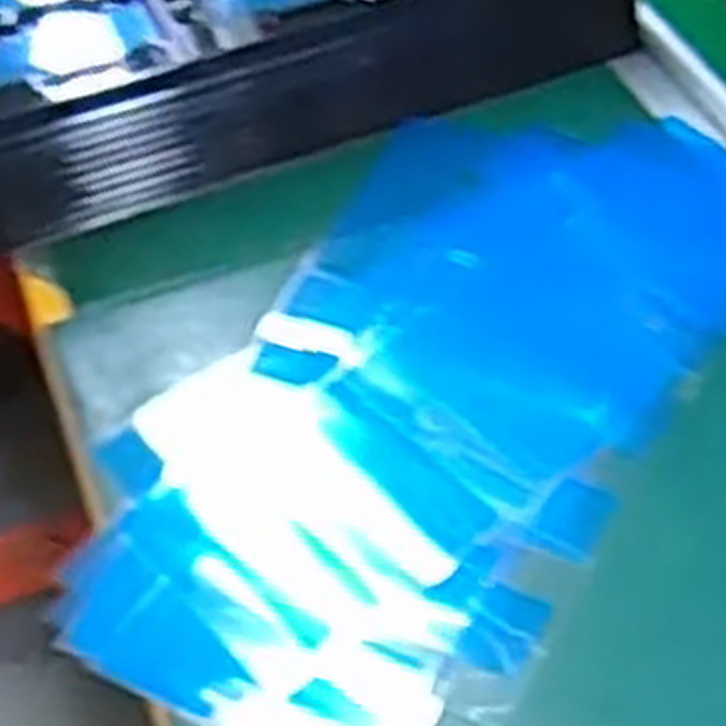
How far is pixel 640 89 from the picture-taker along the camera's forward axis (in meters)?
0.75

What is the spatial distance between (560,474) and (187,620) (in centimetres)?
14.5

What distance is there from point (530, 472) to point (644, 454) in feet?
0.14

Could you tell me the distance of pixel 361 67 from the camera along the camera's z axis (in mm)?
732

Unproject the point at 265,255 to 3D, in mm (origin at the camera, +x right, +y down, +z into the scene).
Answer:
(-42, -47, 689)

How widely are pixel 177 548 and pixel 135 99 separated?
0.23 meters

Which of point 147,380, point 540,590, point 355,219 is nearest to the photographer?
point 540,590

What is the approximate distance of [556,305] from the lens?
0.65m

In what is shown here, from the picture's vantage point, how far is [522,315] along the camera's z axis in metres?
0.65

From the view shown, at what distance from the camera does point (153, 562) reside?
0.58 metres

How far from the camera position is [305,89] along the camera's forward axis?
73.4 cm

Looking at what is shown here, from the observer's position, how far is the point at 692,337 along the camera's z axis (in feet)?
2.04

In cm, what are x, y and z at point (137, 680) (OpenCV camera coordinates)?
(-7.8, 11.0, 55.1)

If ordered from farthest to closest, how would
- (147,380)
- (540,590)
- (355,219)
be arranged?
(355,219) → (147,380) → (540,590)

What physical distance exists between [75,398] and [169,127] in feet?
0.48

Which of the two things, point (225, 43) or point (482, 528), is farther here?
point (225, 43)

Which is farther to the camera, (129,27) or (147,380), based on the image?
(129,27)

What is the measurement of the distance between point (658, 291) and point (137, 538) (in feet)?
0.78

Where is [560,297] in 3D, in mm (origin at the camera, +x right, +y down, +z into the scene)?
(84, -28, 654)

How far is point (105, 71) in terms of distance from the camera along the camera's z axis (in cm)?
71.8

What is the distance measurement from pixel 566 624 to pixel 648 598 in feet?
0.10

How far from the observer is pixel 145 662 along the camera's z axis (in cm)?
55.4
